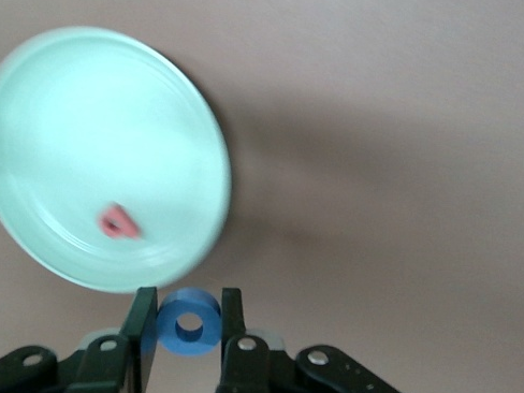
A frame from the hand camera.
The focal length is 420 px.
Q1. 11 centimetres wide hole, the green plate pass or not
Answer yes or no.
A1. No

